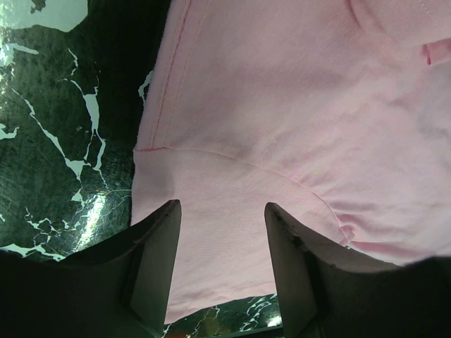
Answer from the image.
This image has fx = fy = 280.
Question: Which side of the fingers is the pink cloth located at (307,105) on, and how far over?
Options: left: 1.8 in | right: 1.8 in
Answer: right: 1.8 in

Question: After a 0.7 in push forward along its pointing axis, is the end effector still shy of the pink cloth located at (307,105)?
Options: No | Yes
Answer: Yes

